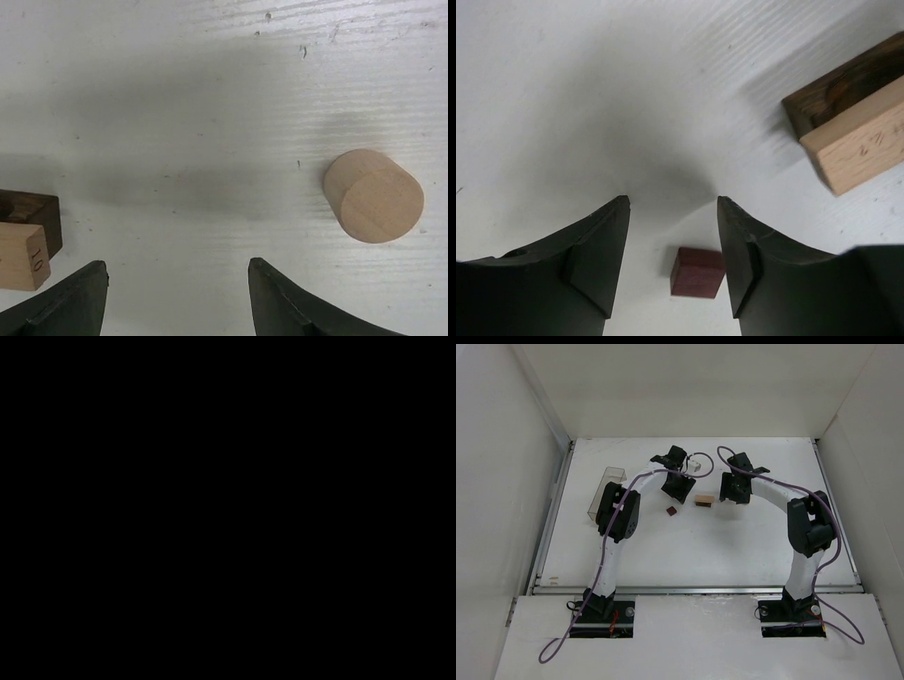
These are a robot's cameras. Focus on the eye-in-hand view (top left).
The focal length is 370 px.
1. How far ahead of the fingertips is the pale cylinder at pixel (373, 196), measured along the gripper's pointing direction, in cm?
0.9
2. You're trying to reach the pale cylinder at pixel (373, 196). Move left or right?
right
